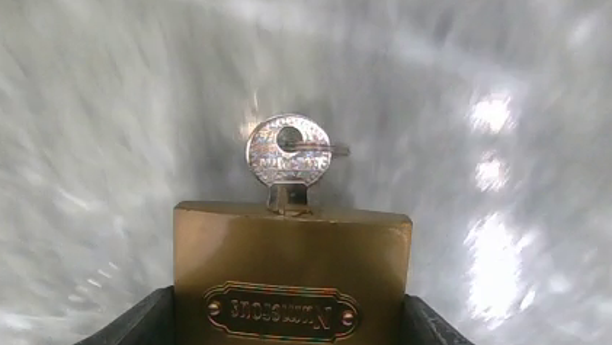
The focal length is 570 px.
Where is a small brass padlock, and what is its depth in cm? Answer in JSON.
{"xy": [290, 313], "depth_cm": 13.5}
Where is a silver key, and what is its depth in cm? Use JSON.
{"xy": [287, 157], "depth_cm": 13.6}
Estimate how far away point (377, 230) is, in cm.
13.2
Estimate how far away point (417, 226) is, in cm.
18.0
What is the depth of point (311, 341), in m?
0.137
